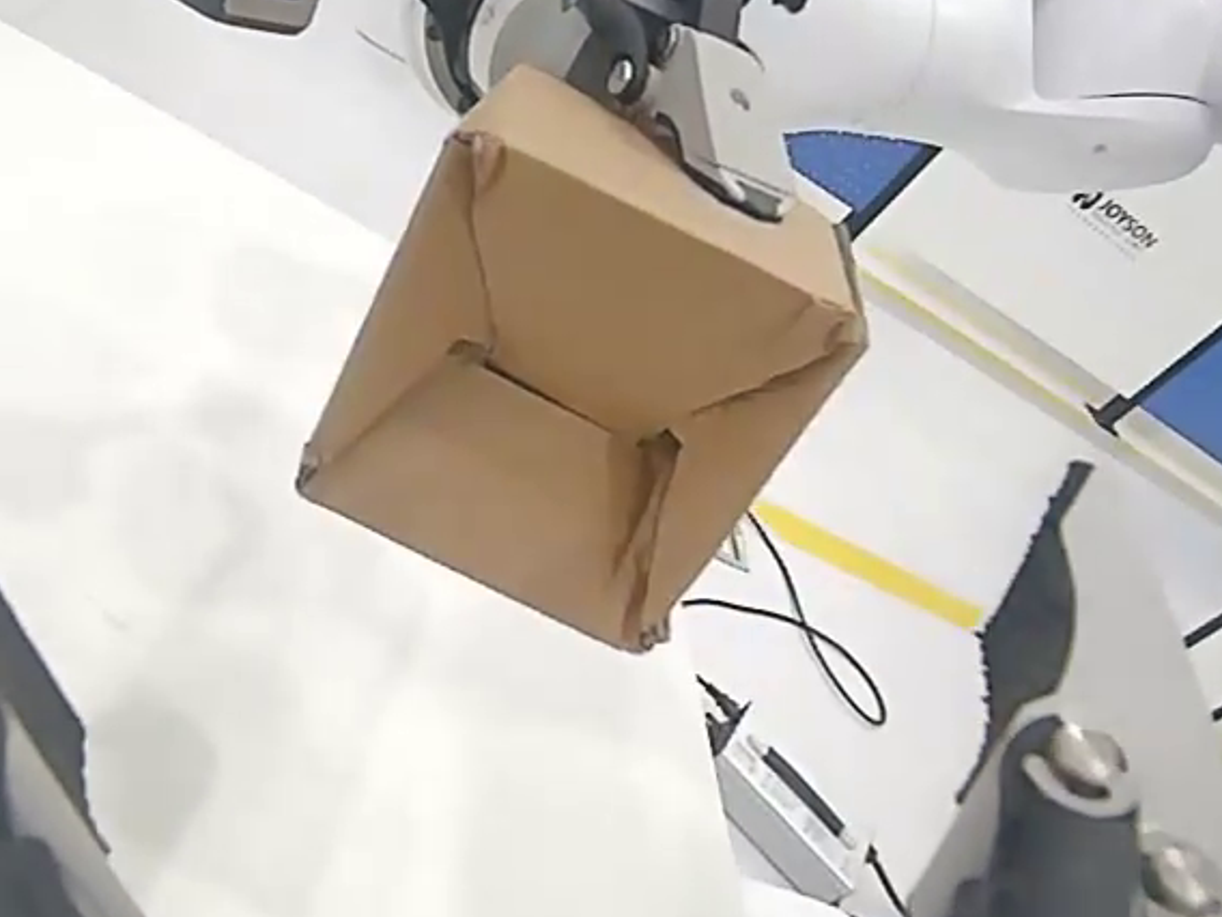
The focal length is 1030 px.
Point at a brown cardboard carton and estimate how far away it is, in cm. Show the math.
Pixel: (584, 343)
Edges: (388, 267), (780, 463)
Size in the image = sqrt((780 - 388)^2 + (463 - 267)^2) = 438 px
True size ≈ 7.7 cm
Distance from the camera = focal length * true size / size in the image = 1030 * 7.7 / 438 = 18.1 cm
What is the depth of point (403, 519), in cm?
20.2
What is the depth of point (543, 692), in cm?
47.4
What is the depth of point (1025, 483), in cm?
299.1
